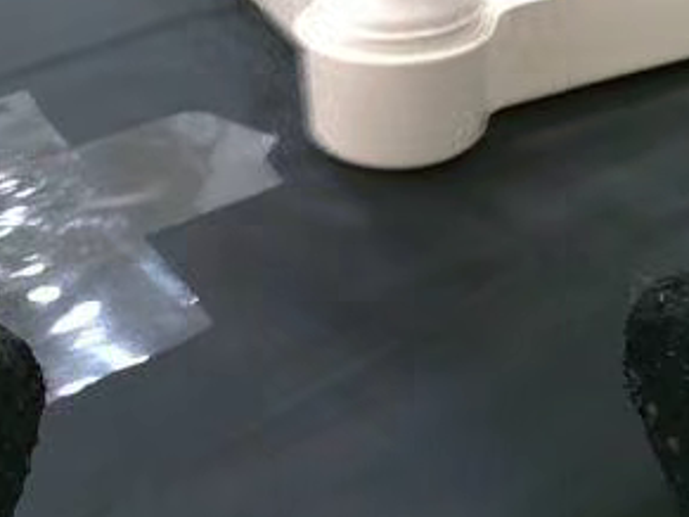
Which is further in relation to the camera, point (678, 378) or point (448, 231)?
point (448, 231)

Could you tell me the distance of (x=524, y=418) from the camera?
0.197 meters

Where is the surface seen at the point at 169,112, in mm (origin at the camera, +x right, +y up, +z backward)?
(-57, 47, -309)

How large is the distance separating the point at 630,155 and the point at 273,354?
0.123 metres

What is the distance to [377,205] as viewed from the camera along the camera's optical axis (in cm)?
26.0

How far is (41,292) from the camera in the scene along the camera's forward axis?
0.237 metres

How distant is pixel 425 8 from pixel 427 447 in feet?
0.388

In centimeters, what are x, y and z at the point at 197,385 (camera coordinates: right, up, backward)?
(-3.2, -2.8, -20.9)

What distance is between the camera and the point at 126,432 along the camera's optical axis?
0.651ft

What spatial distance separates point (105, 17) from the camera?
1.231 ft

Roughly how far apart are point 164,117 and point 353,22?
81 millimetres

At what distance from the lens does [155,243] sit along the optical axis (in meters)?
0.252

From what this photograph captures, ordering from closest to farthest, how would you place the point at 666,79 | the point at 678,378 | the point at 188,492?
the point at 678,378
the point at 188,492
the point at 666,79

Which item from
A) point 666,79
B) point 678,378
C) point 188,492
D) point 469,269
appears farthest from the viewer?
point 666,79

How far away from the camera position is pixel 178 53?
1.133 feet

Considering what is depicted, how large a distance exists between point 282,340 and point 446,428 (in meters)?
0.044

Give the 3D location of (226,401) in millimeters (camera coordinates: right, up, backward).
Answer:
(-25, -31, -204)

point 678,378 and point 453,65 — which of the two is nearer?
point 678,378

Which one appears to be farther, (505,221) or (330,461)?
(505,221)

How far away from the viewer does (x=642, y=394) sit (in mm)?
104

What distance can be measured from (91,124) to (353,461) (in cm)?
16.5

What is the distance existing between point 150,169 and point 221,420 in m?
0.106

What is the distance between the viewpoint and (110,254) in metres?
0.249
